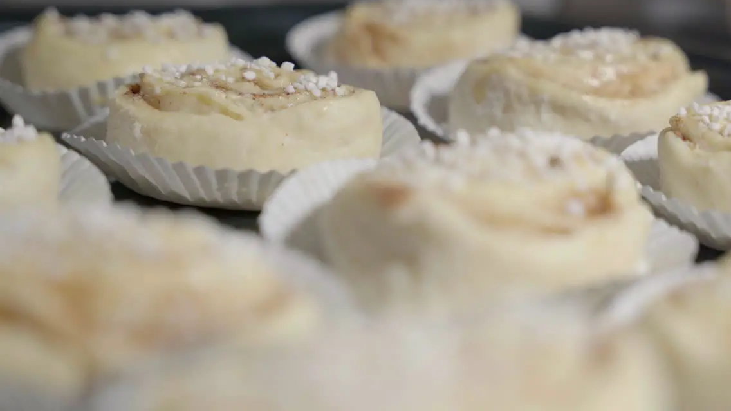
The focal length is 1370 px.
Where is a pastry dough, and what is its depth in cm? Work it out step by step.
Pixel: (484, 221)
Opposite edges: (321, 238), (645, 206)
Apparent span = √((645 − 321)² + (238 − 206)²) = 326 px
Physical span ≈ 7.4 cm
Depth = focal length × physical span / apparent span = 1370 × 7.4 / 326 = 31.1 cm
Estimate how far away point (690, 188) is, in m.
0.374
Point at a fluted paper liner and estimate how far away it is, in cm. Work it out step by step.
Pixel: (334, 175)
Opposite edges: (268, 202), (696, 251)
Apparent span = √((696 − 268)² + (251 − 202)²) = 431 px
Physical span ≈ 10.9 cm
Depth = focal length × physical span / apparent span = 1370 × 10.9 / 431 = 34.6 cm
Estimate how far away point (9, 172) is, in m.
0.341
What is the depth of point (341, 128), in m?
0.397
